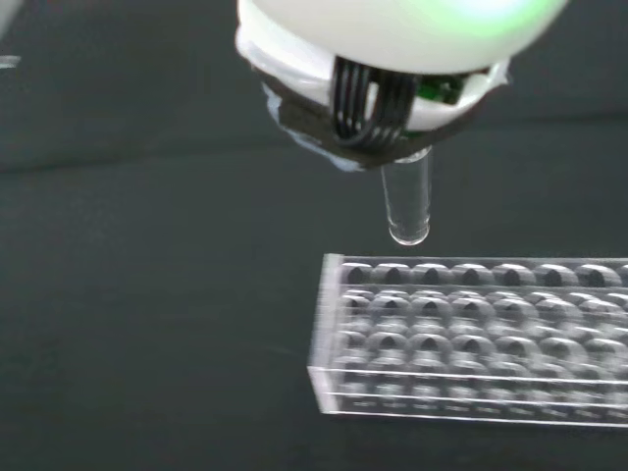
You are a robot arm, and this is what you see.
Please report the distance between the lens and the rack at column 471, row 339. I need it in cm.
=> About 40.0 cm.
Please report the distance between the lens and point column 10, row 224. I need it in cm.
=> About 53.8 cm.
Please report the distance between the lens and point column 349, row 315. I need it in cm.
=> About 42.7 cm.
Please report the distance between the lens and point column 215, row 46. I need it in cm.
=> About 65.6 cm.
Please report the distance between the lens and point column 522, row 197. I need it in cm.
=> About 48.3 cm.
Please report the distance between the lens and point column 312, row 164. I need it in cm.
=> About 53.4 cm.
